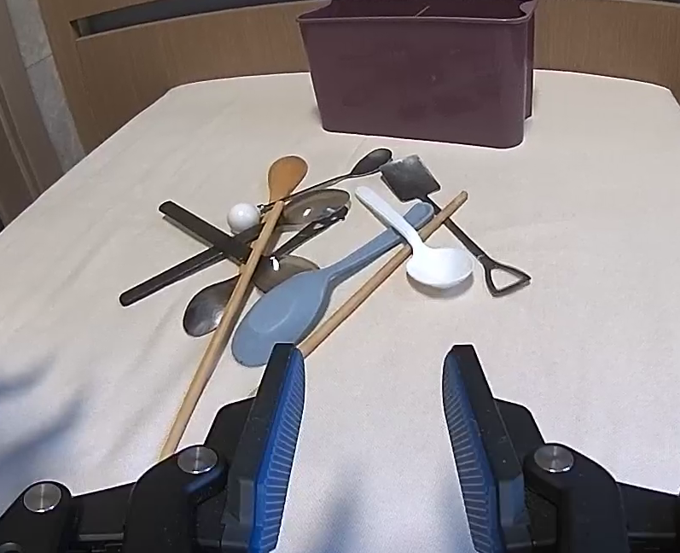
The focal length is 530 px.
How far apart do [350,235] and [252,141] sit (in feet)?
0.611

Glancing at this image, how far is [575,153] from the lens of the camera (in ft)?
1.199

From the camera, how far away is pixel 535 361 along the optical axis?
0.765 ft

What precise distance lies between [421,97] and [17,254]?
1.169 ft

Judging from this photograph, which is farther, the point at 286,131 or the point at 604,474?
the point at 286,131

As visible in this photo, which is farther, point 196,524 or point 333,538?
point 333,538

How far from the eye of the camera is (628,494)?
0.072 meters

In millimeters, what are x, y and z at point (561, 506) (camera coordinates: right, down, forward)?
(32, 35, 68)

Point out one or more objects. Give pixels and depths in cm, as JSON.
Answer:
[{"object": "wooden spoon", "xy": [254, 259], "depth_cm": 30.5}, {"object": "white spoon", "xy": [433, 264], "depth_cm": 29.1}, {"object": "paddle", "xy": [288, 302], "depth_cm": 26.9}, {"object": "maroon holder", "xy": [421, 67], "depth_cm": 37.0}]

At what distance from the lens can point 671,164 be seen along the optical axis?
0.335m

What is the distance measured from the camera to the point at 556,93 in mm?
450

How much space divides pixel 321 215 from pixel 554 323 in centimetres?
16.6

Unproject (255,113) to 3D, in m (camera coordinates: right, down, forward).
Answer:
(-0.087, -0.163, 0.509)

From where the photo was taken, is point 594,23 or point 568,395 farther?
point 594,23

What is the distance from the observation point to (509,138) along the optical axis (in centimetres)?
38.0

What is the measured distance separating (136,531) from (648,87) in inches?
21.87

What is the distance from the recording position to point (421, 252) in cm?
29.9

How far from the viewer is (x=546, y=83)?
18.50 inches
